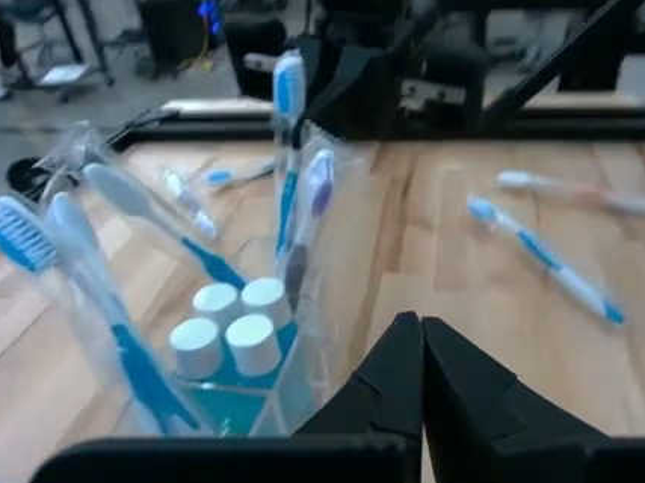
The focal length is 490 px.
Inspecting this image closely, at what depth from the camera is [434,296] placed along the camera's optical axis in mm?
382

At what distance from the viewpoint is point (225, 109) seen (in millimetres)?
779

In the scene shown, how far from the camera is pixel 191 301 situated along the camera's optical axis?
0.42 metres

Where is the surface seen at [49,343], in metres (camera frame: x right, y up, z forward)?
(-0.209, -0.079, 0.397)

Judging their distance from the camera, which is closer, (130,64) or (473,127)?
(473,127)

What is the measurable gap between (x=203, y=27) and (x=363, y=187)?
15.685 feet

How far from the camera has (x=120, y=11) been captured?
4838mm

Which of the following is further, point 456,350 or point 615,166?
point 615,166

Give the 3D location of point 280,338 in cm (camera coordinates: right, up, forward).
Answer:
(-2.0, -4.9, 24.7)

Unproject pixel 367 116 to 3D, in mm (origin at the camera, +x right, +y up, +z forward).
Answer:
(31, 83, 325)

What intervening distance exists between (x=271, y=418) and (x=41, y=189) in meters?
0.51

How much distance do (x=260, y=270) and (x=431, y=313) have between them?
0.16 m

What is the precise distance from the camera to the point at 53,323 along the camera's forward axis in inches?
16.44

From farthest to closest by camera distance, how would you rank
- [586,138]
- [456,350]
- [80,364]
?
[586,138] > [80,364] > [456,350]

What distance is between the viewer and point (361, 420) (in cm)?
6.2

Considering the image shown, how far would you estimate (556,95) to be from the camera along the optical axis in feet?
2.31

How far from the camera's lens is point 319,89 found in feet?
1.06

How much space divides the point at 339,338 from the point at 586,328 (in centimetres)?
17.9

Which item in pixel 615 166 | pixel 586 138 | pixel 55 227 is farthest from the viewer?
pixel 586 138

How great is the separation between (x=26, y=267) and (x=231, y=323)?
89 mm

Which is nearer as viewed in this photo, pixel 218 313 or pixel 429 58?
pixel 218 313

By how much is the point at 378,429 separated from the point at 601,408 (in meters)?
0.28

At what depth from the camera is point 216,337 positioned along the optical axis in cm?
23.9
